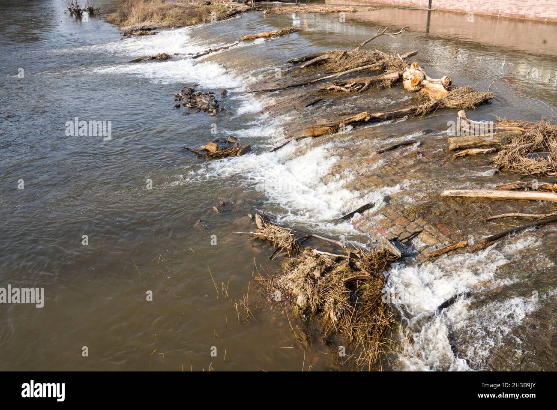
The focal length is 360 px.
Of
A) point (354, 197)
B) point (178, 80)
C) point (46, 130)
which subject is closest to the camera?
point (354, 197)

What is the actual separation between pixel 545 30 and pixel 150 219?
2507 centimetres

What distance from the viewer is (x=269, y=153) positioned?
11547 millimetres

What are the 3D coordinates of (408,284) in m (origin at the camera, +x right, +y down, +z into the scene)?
(2.13, 1.30, 5.93)

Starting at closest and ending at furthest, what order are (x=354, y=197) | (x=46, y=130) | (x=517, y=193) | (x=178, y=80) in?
(x=517, y=193)
(x=354, y=197)
(x=46, y=130)
(x=178, y=80)

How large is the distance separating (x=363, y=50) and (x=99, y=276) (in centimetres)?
1570

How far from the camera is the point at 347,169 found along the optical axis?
30.6ft

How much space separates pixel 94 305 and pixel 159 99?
1316 cm

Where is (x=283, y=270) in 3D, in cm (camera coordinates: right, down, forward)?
(9, 122, 668)

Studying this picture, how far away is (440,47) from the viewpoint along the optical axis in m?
19.2

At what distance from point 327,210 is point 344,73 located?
8.96 metres

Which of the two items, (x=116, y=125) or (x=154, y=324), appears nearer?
(x=154, y=324)

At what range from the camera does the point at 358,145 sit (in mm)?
10133

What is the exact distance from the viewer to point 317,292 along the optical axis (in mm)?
5867

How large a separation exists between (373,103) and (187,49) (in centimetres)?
1879

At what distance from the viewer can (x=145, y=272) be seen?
23.1ft

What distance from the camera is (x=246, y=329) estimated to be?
5.65 metres

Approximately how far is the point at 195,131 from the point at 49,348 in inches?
371

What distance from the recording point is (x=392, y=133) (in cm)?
1033

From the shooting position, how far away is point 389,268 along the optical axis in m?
6.21

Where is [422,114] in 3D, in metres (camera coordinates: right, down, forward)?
(4.44, -2.79, 11.17)

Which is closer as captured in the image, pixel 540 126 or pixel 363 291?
pixel 363 291
